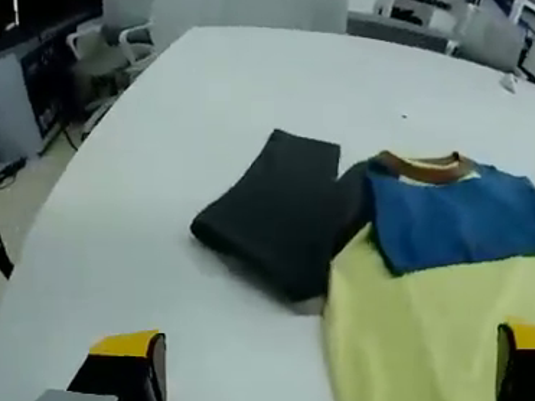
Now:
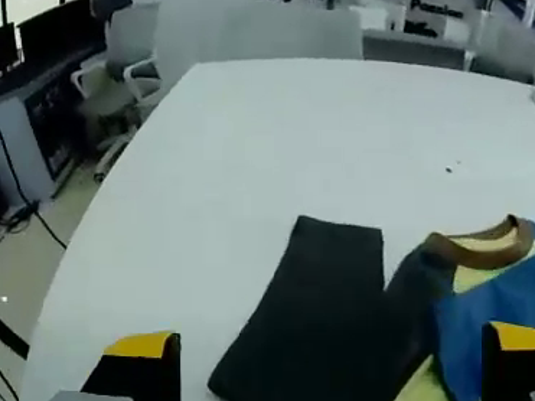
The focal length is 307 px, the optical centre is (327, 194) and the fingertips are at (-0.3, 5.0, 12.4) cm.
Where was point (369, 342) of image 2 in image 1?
[320, 207]
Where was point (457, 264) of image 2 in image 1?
[400, 174]
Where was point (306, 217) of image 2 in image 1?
[280, 130]
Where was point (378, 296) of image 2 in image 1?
[331, 182]
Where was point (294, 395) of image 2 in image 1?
[258, 233]
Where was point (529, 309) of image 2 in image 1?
[464, 216]
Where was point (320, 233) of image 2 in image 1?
[290, 141]
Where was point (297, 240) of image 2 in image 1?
[272, 143]
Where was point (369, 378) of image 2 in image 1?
[315, 228]
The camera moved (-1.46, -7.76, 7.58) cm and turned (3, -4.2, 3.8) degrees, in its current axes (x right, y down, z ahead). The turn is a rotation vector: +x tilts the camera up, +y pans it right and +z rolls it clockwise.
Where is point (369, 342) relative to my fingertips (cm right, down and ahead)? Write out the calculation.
Same point in image 1: (320, 207)
Lens distortion: too large to triangulate
Depth by eye: about 19.5 cm
Right of the camera: about 3.0 cm
Down from the camera: about 10.3 cm
From the fingertips = (right, down, depth) - fingertips = (3.0, 10.3, 19.5) - (-0.3, 5.0, 12.4) = (3.3, 5.3, 7.1) cm
Would the fingertips close on that exact spot? no
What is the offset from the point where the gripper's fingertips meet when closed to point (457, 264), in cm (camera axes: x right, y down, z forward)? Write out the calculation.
Same point in image 1: (400, 174)
Lens distortion: too large to triangulate
Depth by eye: about 26.7 cm
Right of the camera: about 12.4 cm
Down from the camera: about 6.7 cm
From the fingertips = (right, down, depth) - fingertips = (12.4, 6.7, 26.7) - (-0.3, 5.0, 12.4) = (12.7, 1.7, 14.3) cm
Would the fingertips close on that exact spot? no
